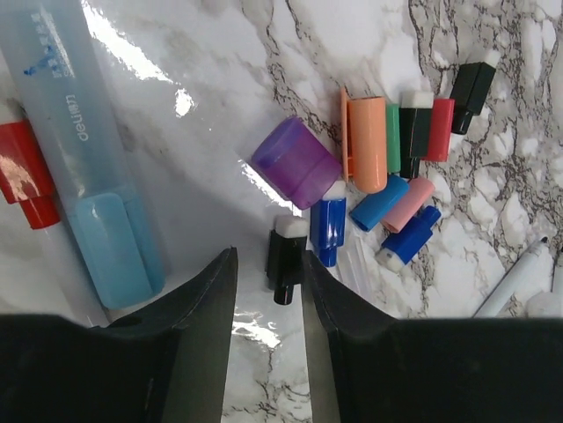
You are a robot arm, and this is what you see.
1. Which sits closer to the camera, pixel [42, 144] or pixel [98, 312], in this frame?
pixel [42, 144]
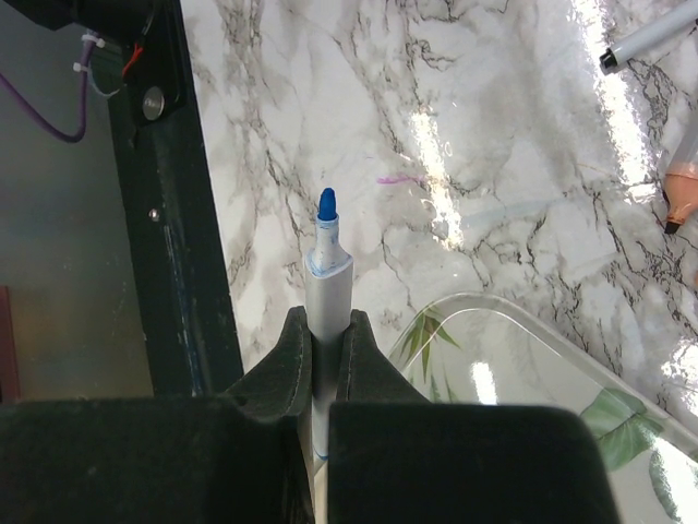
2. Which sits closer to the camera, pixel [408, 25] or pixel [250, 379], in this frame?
pixel [250, 379]
